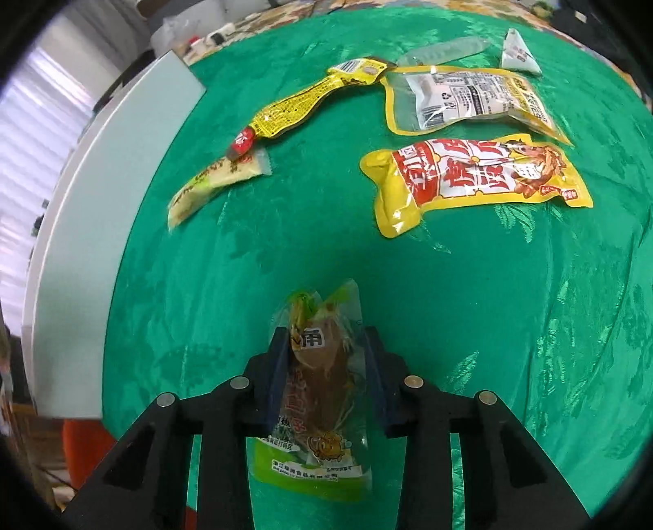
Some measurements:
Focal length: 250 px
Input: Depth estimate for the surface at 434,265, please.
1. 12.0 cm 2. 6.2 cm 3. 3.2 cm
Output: 1
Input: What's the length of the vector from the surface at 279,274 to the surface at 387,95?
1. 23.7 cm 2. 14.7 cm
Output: 2
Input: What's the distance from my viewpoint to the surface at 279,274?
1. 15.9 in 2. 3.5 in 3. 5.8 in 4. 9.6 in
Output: 3
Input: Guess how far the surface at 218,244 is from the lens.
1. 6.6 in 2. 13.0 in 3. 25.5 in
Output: 1
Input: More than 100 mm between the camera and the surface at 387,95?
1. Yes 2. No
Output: 1
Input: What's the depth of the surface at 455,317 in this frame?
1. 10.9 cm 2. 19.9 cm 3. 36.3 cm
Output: 1
